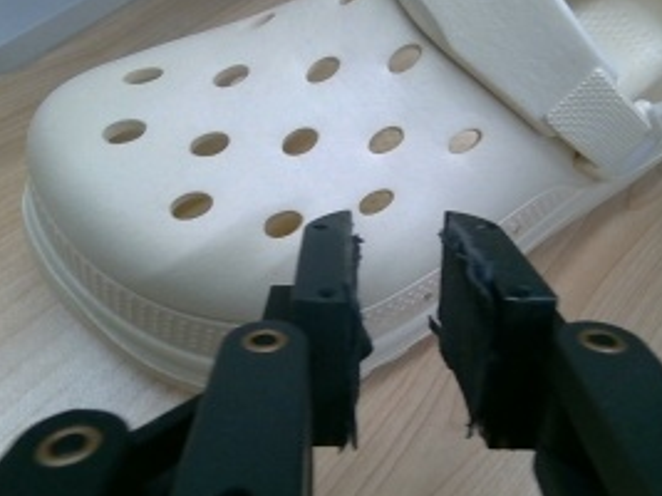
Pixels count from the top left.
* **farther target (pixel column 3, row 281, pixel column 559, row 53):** Pixel column 3, row 281.
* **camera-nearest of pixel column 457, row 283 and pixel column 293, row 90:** Pixel column 457, row 283.
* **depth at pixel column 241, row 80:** 15.6 centimetres.
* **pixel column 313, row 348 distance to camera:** 8.0 centimetres.
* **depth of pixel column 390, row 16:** 16.1 centimetres.
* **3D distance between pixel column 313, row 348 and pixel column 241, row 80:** 10.1 centimetres.
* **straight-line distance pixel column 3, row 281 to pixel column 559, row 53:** 18.0 centimetres.
